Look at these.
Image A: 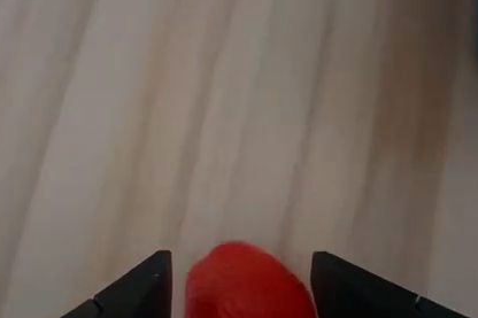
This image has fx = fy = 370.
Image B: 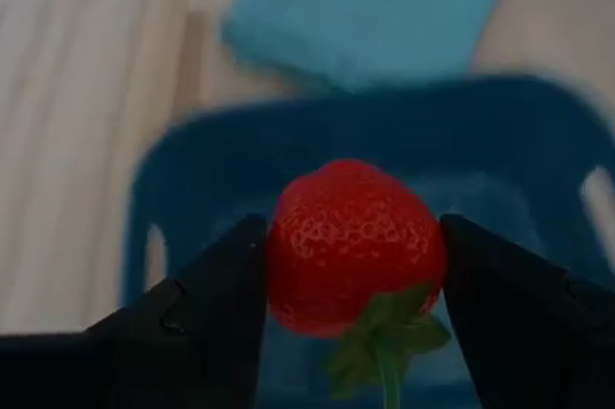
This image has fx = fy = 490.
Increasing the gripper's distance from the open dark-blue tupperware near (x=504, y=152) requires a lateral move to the left.
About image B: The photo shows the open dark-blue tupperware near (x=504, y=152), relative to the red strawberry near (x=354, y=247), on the right.
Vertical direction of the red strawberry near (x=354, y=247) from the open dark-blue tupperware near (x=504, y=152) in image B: down
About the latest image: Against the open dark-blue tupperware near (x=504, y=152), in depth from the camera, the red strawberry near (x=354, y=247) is closer.
